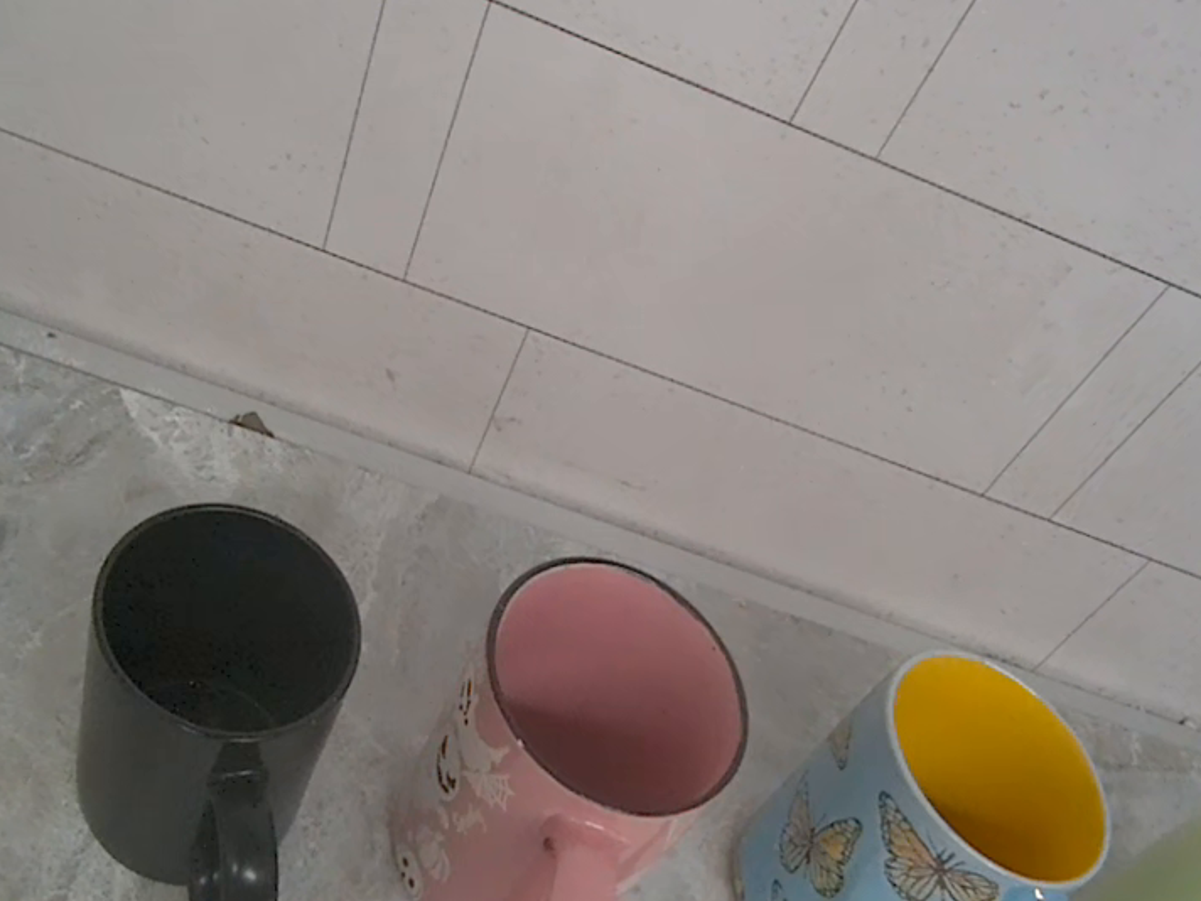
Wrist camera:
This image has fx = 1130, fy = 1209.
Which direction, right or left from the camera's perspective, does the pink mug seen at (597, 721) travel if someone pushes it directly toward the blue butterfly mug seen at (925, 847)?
right
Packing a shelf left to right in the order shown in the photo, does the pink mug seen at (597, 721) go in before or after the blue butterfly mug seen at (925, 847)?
before
